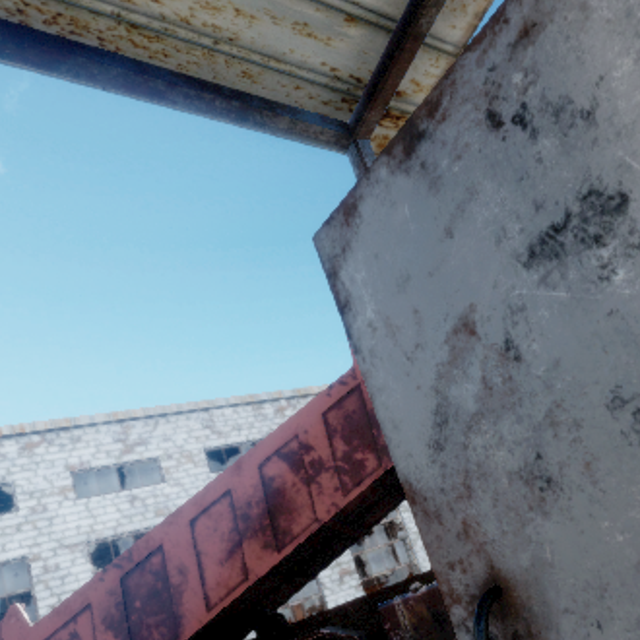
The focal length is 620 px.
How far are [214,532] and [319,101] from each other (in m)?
7.22

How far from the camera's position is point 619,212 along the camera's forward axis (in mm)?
891

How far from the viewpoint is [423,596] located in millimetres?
7345

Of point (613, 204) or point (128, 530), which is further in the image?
point (128, 530)

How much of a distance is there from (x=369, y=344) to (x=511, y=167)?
478mm

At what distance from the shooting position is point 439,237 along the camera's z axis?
1.19 meters

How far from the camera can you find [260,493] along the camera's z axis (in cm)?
842

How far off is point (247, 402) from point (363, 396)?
1802 cm

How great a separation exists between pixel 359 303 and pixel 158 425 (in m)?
24.4

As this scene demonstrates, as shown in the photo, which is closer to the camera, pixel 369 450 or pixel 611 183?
pixel 611 183

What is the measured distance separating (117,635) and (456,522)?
8.40 meters

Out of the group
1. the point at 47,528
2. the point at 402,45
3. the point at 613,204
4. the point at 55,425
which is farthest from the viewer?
the point at 55,425

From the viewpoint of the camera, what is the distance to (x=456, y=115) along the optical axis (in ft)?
3.84

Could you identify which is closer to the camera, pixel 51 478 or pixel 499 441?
pixel 499 441

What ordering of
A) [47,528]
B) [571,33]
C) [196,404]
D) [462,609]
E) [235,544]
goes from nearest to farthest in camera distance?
[571,33]
[462,609]
[235,544]
[47,528]
[196,404]

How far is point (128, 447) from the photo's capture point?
23856mm

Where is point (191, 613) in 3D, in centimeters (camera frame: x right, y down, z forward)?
(-165, 382, 799)

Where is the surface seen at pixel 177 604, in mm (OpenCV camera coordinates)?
(-1825, 3721, 8086)

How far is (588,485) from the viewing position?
2.95 ft

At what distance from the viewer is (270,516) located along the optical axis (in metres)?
8.30

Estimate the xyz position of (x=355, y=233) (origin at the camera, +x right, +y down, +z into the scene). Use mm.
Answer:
(88, -179, 1400)

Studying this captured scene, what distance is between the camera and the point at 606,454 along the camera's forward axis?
879 millimetres

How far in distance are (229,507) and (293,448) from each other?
115 centimetres
